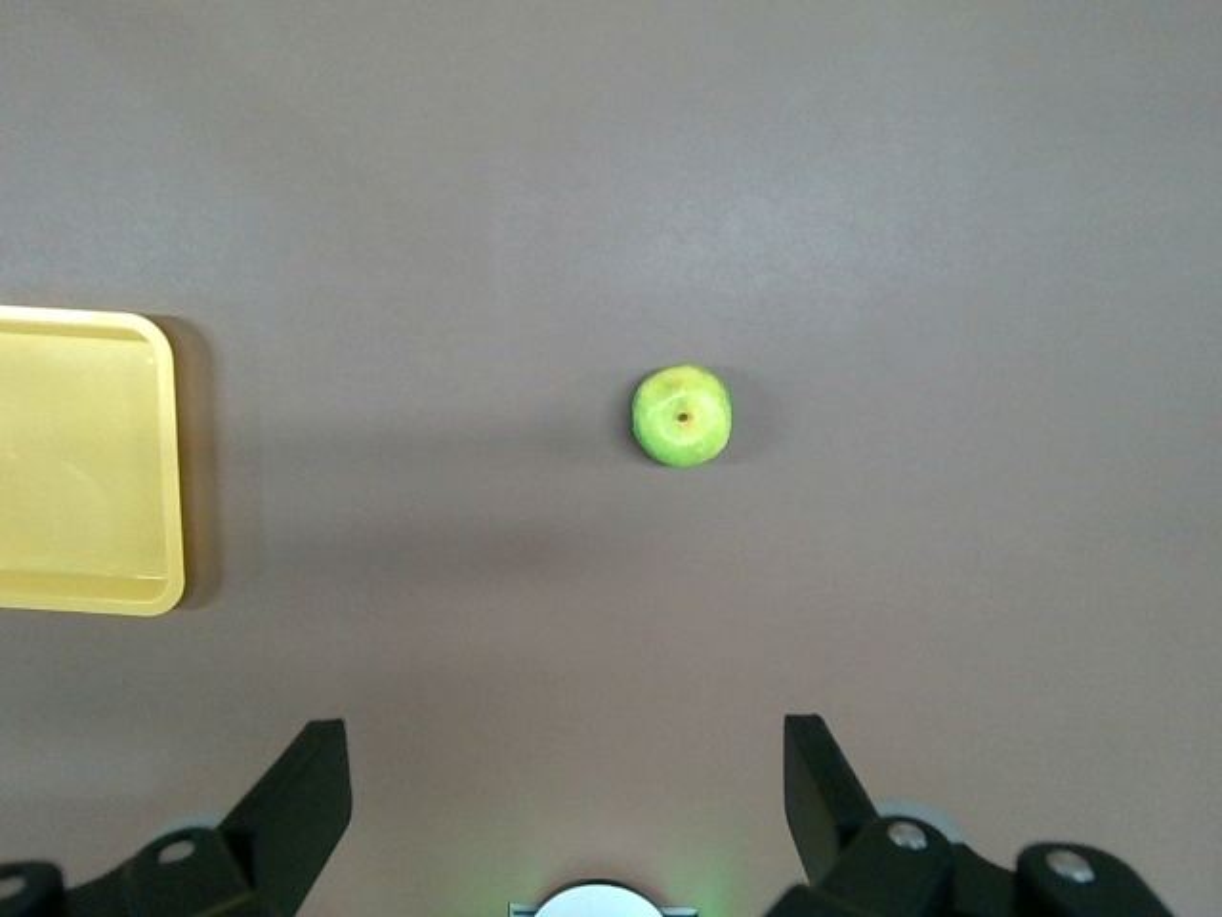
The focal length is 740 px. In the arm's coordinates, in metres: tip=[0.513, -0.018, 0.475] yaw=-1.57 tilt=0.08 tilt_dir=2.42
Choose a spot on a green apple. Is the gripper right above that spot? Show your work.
Green apple: at (680, 405)
Where the gripper would land: (627, 433)
Gap right in the picture ≈ 0.042 m
Gap up in the picture ≈ 0.030 m
Picture right, in the arm's axes = (cos(yaw), sin(yaw)) = (cos(-1.57), sin(-1.57)) = (0.001, -1.000)
Picture up, in the arm's axes = (-sin(yaw), cos(yaw)) = (1.000, 0.001)
Move = gap right × picture right + gap up × picture up = 0.042 × (0.001, -1.000) + 0.030 × (1.000, 0.001) = (0.030, -0.042) m
Goal = tip + move = (0.513, -0.018) + (0.030, -0.042) = (0.543, -0.060) m
Distance to move = √(0.030² + (-0.042)²) = 0.052 m
Lined up (within 0.02 m)? 0.052 ≥ 0.02, so no
